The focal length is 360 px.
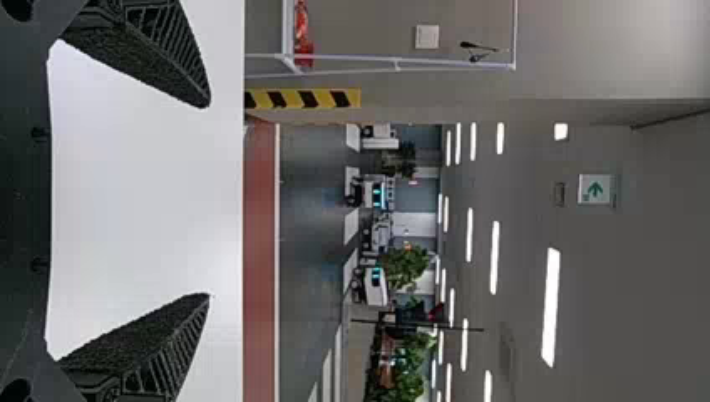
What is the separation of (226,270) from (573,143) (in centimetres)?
380.2

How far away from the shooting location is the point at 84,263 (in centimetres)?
29.9

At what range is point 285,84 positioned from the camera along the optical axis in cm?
207.2

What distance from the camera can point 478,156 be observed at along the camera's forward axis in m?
7.888

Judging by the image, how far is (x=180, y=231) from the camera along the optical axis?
423mm

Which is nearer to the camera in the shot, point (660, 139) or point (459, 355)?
point (660, 139)

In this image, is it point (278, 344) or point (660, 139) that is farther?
point (278, 344)

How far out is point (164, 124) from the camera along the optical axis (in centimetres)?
39.2

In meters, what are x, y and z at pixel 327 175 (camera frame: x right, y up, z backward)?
(-0.397, 0.350, -5.195)

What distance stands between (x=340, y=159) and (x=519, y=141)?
2773 mm

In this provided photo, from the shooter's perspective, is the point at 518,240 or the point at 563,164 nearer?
the point at 563,164

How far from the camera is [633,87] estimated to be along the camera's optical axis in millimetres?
1826

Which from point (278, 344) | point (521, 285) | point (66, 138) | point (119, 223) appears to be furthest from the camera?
point (521, 285)

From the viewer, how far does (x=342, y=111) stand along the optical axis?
2.223 m

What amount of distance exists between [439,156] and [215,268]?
10.729m

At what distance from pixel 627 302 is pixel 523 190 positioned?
2500 mm

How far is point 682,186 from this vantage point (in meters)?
2.129

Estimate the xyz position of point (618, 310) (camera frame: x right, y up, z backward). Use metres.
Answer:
(1.982, -0.837, -2.700)

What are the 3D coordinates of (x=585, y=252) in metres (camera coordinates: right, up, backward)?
(2.058, -0.471, -3.219)

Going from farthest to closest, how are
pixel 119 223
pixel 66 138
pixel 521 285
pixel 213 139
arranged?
pixel 521 285
pixel 213 139
pixel 119 223
pixel 66 138

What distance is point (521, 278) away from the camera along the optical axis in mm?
4902

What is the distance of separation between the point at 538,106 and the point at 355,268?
6432 mm

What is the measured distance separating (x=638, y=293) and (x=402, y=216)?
28.134 ft
